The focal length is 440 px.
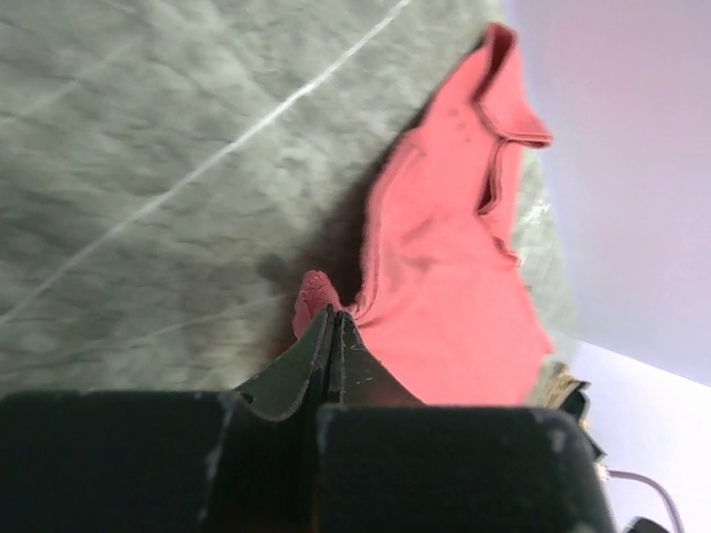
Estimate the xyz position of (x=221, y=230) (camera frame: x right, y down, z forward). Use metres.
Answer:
(-0.051, -0.015, 0.166)

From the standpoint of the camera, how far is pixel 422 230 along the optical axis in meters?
0.282

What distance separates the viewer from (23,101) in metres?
0.109

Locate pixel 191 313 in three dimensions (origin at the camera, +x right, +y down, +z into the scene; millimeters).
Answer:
(-63, 17, 167)

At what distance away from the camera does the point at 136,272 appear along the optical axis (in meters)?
0.146

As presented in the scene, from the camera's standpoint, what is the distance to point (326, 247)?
0.708ft

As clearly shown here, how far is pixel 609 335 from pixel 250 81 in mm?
930

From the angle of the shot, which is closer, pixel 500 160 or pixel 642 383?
pixel 500 160

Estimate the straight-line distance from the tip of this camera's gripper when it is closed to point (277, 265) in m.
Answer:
0.056

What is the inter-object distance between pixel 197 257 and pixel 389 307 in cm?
14.1

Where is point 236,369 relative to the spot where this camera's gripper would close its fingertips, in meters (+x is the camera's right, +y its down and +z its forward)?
(-0.047, 0.027, 0.045)

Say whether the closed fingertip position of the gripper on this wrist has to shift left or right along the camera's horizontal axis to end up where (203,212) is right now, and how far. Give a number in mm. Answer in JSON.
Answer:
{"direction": "left", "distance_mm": 49}

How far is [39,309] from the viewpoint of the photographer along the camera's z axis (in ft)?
0.415

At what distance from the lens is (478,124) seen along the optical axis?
0.291 metres

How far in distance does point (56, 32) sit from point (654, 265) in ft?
1.910

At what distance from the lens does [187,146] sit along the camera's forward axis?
145 mm

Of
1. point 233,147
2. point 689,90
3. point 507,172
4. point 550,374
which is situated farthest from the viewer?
point 550,374

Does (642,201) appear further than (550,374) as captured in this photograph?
No

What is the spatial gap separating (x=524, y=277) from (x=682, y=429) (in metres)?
0.680

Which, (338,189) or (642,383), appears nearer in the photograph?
(338,189)

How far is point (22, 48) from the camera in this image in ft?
0.348

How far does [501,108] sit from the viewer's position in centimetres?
29.6

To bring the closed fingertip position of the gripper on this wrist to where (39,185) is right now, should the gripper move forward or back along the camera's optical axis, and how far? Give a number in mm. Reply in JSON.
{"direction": "back", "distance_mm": 32}

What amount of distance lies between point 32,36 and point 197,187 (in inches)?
2.35

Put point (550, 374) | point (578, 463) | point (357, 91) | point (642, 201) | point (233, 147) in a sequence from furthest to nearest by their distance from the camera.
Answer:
point (550, 374), point (642, 201), point (357, 91), point (233, 147), point (578, 463)

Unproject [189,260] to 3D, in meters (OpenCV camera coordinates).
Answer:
(-0.061, -0.003, 0.160)

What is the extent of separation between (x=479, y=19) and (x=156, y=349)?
25.4cm
